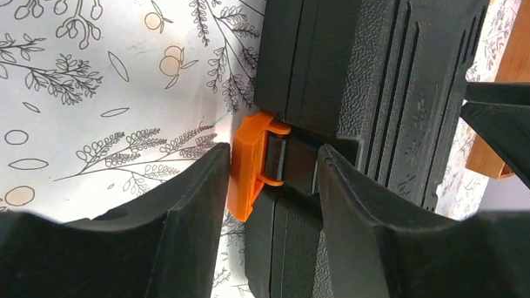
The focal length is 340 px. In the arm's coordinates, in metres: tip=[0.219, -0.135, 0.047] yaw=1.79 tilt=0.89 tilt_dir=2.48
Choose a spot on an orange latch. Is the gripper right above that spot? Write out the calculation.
Orange latch: at (248, 179)
Spot straight below the gripper: (256, 140)
Offset right in the image ≈ -0.008 m
Offset up in the image ≈ -0.015 m
Image right, in the arm's axes = (cos(yaw), sin(yaw)) = (cos(1.79), sin(1.79)) = (-0.217, 0.976)
Image up, in the arm's axes = (-sin(yaw), cos(yaw)) = (-0.976, -0.217)
Move = offset right * image right + offset up * image up = -0.008 * (-0.217, 0.976) + (-0.015) * (-0.976, -0.217) = (0.016, -0.005) m
Goal = tip + move = (0.219, -0.135) + (0.016, -0.005) = (0.235, -0.140) m
Distance to move = sqrt(0.016^2 + (-0.005)^2) = 0.017 m
Lined up (within 0.02 m)? 0.017 < 0.02, so yes
